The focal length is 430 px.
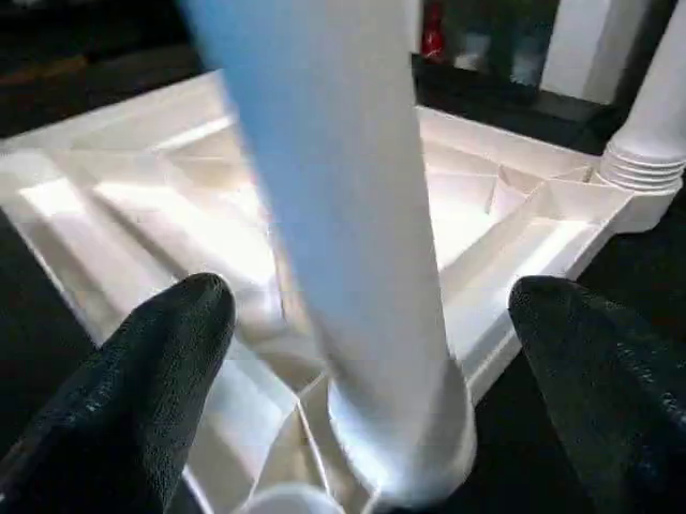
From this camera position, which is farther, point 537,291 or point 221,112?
point 221,112

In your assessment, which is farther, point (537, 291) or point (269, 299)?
point (269, 299)

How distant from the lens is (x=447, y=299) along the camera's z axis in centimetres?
27.7

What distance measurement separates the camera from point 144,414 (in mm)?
61

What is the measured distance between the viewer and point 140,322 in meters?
0.072

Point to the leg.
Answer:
(354,214)

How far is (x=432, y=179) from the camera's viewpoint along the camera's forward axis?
363 millimetres

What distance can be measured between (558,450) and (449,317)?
9.3cm

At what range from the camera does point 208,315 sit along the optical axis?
0.268 feet

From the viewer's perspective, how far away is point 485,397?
22.3 cm

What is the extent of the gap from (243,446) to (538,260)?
9.04 inches

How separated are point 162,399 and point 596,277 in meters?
0.305

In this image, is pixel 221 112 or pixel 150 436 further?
pixel 221 112

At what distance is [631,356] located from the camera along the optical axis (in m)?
0.064

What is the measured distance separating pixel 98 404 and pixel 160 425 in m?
0.011

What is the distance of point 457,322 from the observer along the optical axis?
0.263 metres

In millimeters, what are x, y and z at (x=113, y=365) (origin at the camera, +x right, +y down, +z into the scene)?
(-34, 16, 63)

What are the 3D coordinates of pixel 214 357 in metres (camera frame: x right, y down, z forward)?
(-0.025, 0.019, 0.084)
